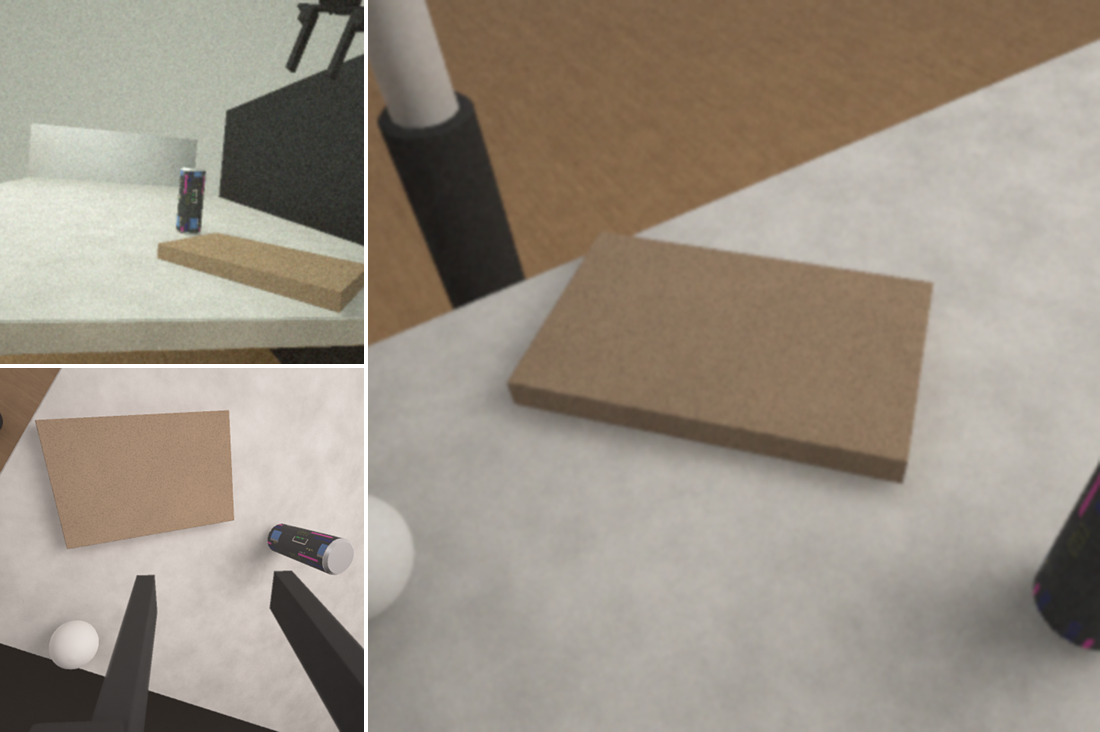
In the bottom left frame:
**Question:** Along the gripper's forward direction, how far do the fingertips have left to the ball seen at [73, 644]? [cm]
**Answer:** 16.7 centimetres

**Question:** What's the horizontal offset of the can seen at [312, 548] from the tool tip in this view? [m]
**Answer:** 0.174 metres to the right

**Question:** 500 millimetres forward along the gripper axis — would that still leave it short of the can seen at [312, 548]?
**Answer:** No

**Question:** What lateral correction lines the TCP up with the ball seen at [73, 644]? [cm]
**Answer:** 15.7 centimetres to the left

